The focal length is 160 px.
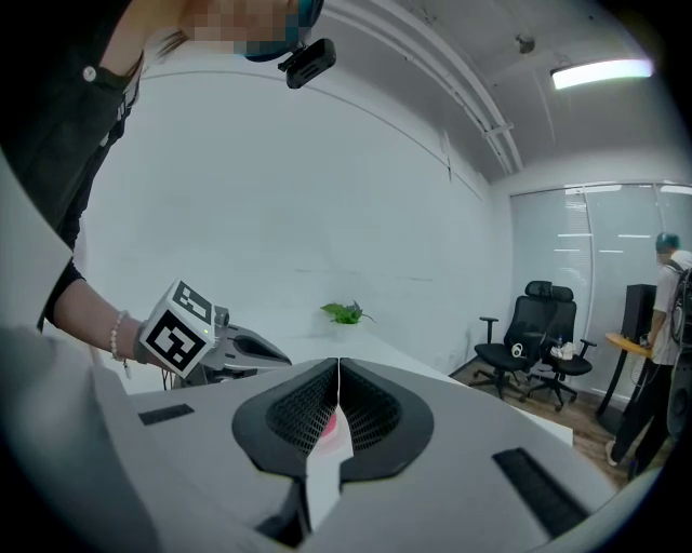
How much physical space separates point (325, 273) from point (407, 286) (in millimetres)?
565

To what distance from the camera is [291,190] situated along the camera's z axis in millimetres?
677

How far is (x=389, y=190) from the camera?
93.0 centimetres

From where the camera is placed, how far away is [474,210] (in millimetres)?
1514

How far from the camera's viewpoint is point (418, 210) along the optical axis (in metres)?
1.058

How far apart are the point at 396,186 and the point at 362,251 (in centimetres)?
51.2

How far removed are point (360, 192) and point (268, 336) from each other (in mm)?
861

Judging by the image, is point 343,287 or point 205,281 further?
point 343,287

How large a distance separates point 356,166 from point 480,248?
1.757 m

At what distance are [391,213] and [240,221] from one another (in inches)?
32.17

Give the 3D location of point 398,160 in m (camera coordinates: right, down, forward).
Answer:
(0.361, -0.792, 0.953)

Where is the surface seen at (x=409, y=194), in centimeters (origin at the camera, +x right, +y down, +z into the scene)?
(43.5, -55.5, 101.0)

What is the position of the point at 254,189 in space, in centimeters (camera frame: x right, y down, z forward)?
(-39.2, -37.3, 60.4)

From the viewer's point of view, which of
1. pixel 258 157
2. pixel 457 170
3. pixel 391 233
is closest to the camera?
pixel 258 157

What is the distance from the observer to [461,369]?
1.599 metres

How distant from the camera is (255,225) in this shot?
62.2cm

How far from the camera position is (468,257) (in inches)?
56.97

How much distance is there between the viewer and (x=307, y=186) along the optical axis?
70.8 cm

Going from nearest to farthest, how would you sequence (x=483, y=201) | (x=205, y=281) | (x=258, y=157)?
(x=205, y=281) < (x=258, y=157) < (x=483, y=201)

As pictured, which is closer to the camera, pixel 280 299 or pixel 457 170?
pixel 280 299

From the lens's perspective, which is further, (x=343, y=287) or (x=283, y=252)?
(x=343, y=287)

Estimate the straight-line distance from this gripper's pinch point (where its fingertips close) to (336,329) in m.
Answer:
0.733

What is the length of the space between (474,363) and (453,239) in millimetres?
1765

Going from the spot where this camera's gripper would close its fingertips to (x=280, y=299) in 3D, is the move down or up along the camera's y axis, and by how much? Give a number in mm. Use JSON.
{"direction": "down", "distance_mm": 52}

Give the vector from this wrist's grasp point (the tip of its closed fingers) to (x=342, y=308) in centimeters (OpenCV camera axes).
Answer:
(-0.9, 10.0, 65.4)

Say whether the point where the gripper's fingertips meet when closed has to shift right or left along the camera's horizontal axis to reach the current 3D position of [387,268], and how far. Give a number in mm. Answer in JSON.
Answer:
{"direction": "right", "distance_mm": 255}

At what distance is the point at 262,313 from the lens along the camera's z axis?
65.5 cm
